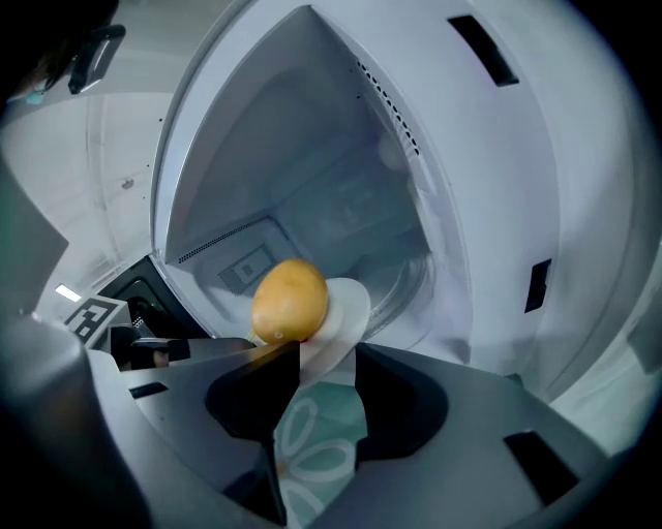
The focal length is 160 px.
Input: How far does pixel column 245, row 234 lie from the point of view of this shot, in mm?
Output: 299 mm
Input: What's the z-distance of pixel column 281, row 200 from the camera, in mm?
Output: 321 mm
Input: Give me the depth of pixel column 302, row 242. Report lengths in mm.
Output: 368 mm
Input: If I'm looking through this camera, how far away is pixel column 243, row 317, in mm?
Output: 244 mm
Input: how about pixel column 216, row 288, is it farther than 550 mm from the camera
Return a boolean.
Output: false
